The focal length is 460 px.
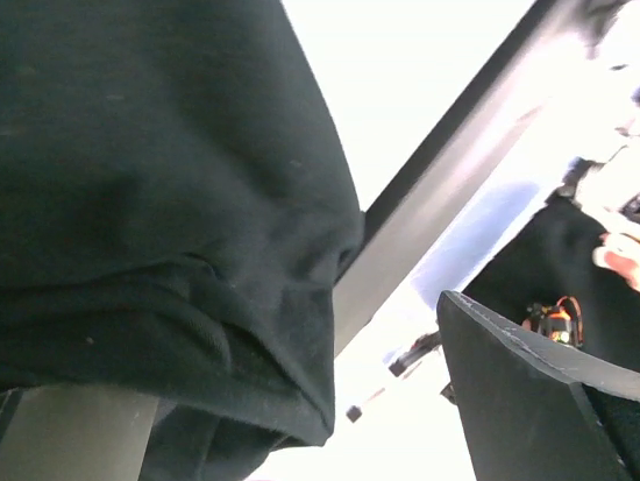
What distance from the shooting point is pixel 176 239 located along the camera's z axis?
0.328 ft

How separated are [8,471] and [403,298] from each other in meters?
0.41

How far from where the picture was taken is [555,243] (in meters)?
0.85

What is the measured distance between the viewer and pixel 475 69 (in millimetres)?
210

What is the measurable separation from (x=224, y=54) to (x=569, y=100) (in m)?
0.35

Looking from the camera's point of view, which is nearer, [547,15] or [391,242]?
[547,15]

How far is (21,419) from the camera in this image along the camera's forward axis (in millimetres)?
69

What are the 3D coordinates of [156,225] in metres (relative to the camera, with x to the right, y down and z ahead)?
(-0.035, -0.003, 0.095)

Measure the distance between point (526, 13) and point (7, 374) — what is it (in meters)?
0.23

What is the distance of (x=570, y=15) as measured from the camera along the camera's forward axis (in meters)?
0.24

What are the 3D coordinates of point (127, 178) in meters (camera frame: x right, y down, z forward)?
(-0.038, -0.012, 0.088)

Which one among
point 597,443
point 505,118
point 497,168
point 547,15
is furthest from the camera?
point 497,168

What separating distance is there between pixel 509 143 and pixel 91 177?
0.31m

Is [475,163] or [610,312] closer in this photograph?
[475,163]

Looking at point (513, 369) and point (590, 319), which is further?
point (590, 319)

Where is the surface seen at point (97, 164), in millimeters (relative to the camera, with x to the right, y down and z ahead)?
(-42, -14, 83)

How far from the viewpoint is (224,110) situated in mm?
100

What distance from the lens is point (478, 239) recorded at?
1.725 feet

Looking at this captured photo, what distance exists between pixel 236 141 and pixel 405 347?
74.2cm

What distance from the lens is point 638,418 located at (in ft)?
0.20

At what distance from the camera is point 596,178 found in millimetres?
855

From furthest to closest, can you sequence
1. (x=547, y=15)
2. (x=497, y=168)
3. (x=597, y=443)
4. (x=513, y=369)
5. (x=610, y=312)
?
1. (x=610, y=312)
2. (x=497, y=168)
3. (x=547, y=15)
4. (x=513, y=369)
5. (x=597, y=443)

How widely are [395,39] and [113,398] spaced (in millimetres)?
135
